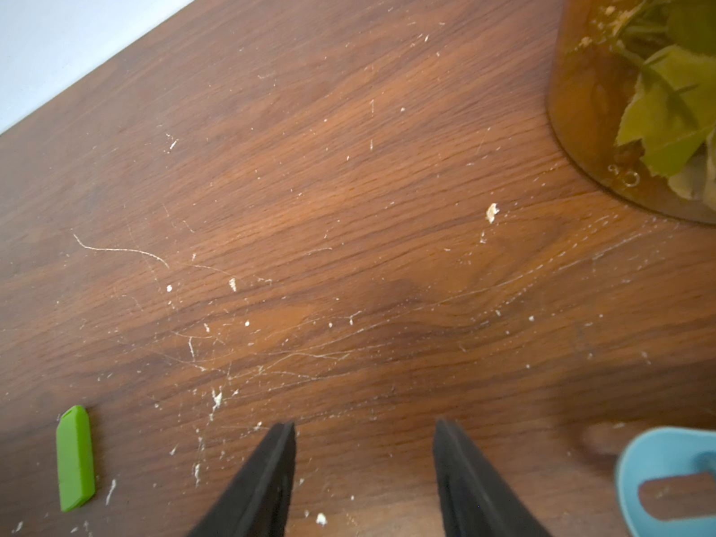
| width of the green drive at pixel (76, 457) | 2.5 centimeters |
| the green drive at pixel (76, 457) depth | 19.8 centimeters |
